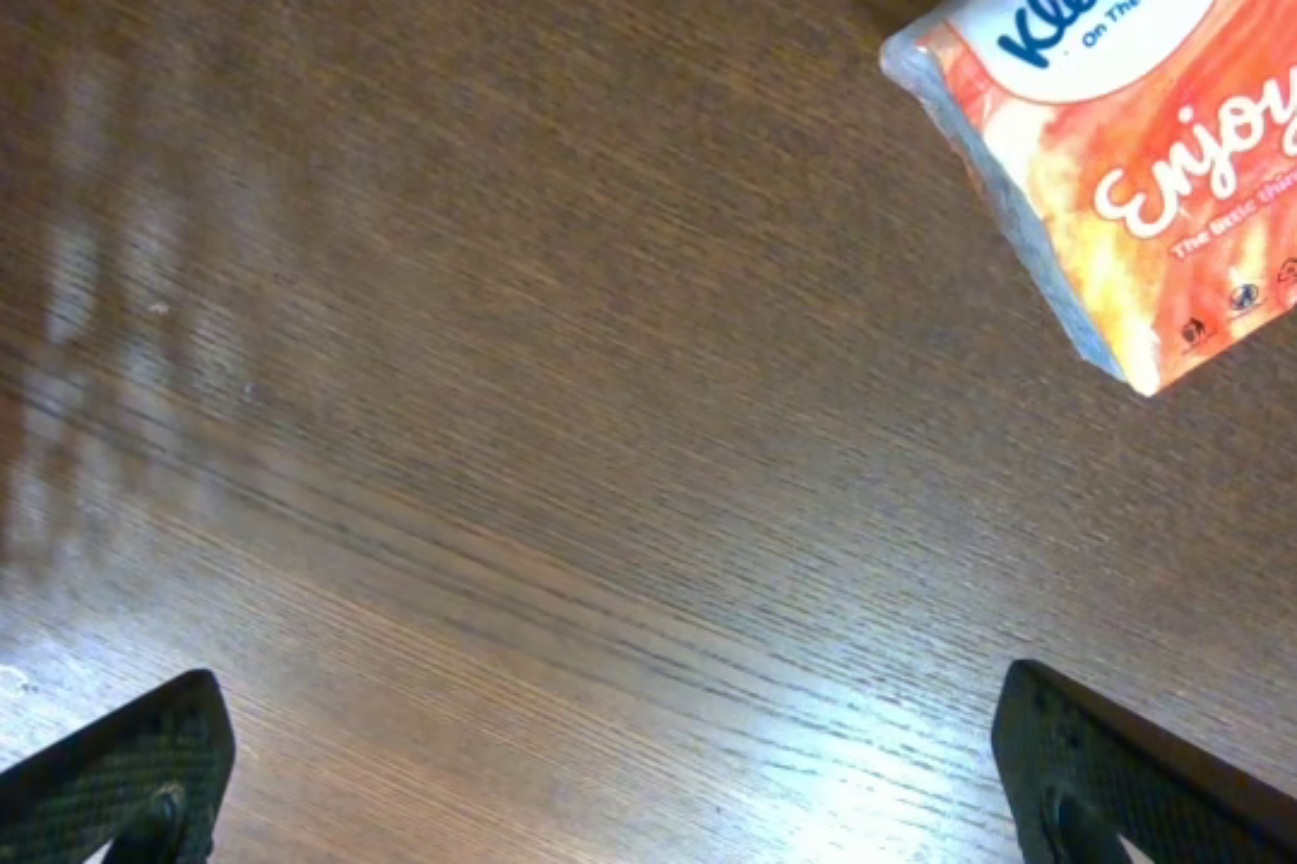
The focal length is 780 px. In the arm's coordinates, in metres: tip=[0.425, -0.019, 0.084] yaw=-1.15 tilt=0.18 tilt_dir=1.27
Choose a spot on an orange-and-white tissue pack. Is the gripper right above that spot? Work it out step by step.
Orange-and-white tissue pack: pixel (1149, 164)
Spot straight below the gripper: (668, 449)
Offset right in the picture ≈ 0.073 m
Offset up in the picture ≈ 0.064 m
Picture right, in the arm's axes = (cos(yaw), sin(yaw)) = (cos(-1.15), sin(-1.15)) = (0.408, -0.913)
Picture up, in the arm's axes = (-sin(yaw), cos(yaw)) = (0.913, 0.408)
Move = offset right × picture right + offset up × picture up = 0.073 × (0.408, -0.913) + 0.064 × (0.913, 0.408) = (0.088, -0.041) m
Goal = tip + move = (0.425, -0.019) + (0.088, -0.041) = (0.513, -0.060) m
Length of the move = √(0.088² + (-0.041)²) = 0.097 m
Lined up (within 0.02 m)? 0.097 ≥ 0.02, so no
